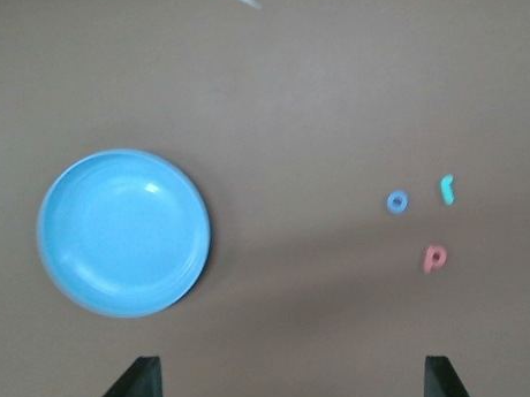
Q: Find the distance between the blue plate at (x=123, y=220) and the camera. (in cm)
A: About 53.9cm from the camera.
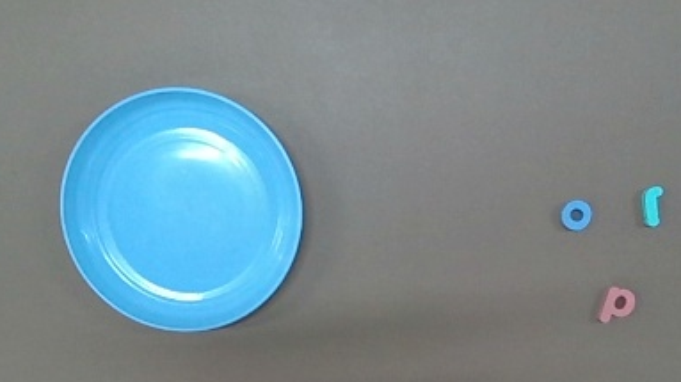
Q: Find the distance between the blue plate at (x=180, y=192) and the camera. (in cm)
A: About 57.5cm from the camera.
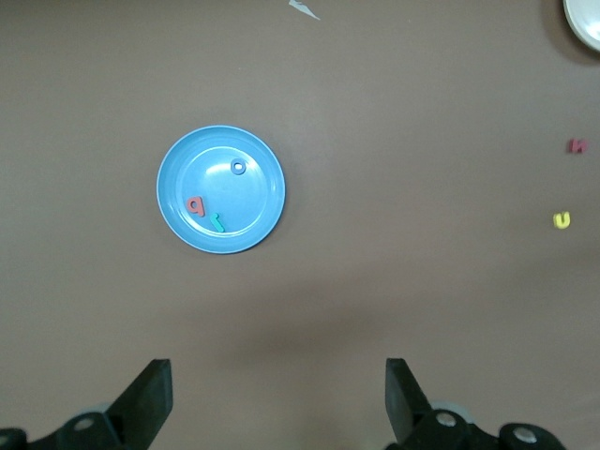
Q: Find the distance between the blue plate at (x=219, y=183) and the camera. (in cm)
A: About 57.9cm from the camera.
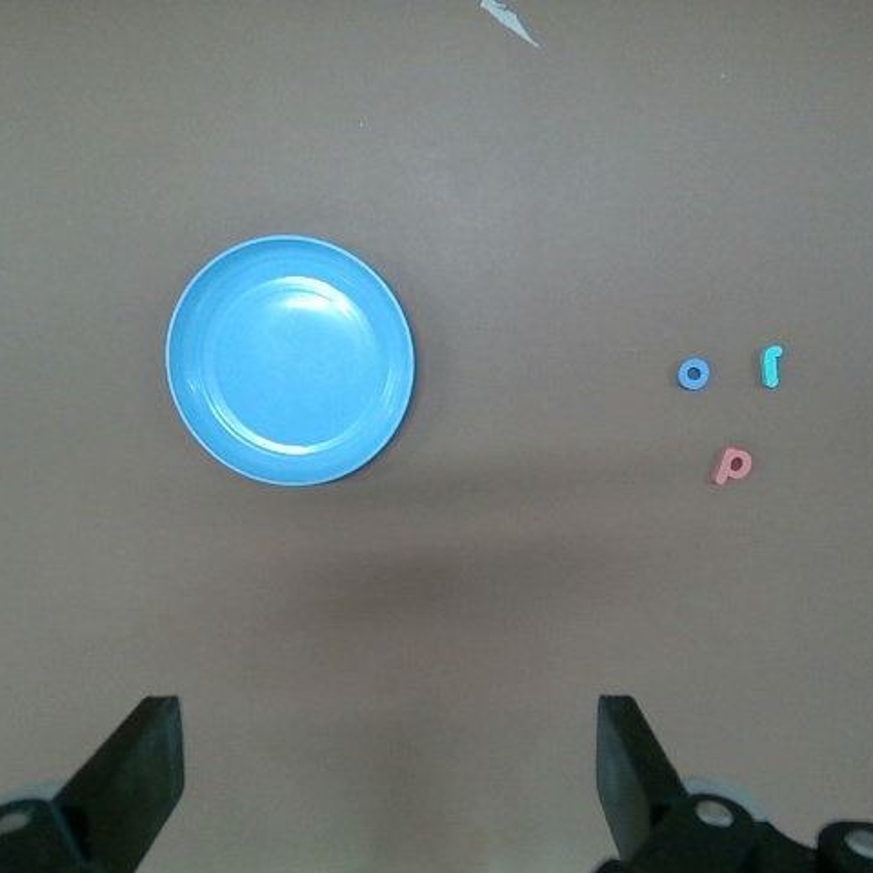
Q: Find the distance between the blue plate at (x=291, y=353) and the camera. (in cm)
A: About 57.5cm from the camera.
